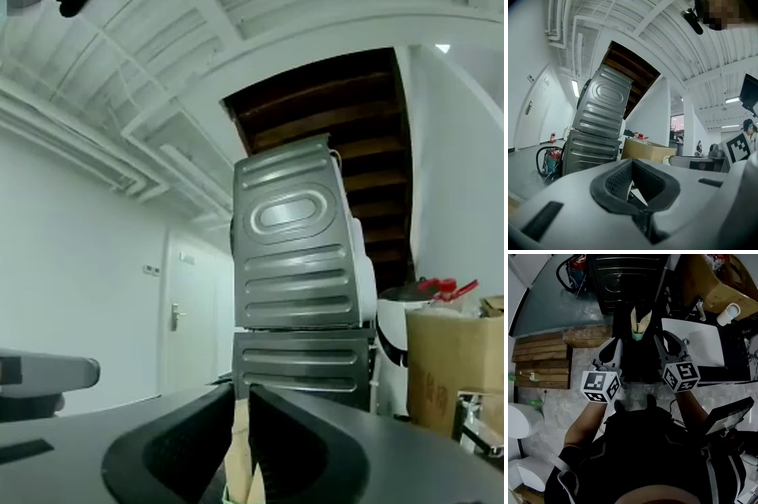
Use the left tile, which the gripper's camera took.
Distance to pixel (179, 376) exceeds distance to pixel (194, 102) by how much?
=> Approx. 0.87 m
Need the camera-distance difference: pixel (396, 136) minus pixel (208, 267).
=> Approx. -1.60 m
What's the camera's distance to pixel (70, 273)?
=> Approx. 1.35 m
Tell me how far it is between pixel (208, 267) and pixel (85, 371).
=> Approx. 2.91 m
